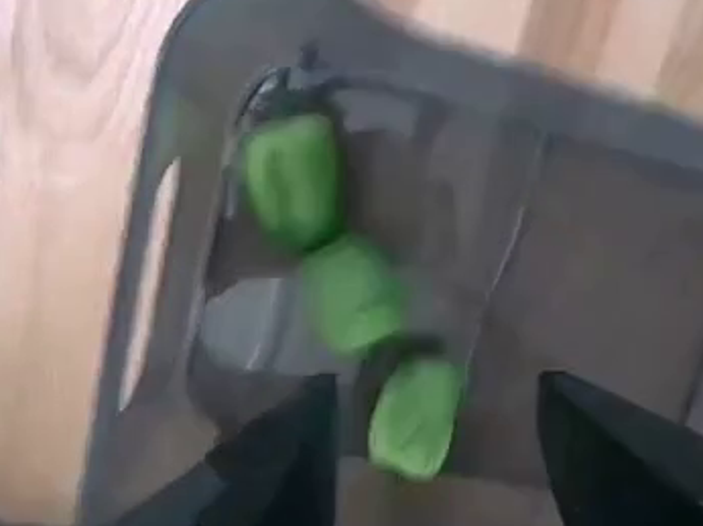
Q1. Which way is the dark grey basket near (610, 269) from the gripper, left or right?
A1. Right.

Q2. Estimate how far from the lens the dark grey basket near (610, 269) is. (Unit: inches) No need to be exact. Say it as you would aloud.
A2. Nine inches.

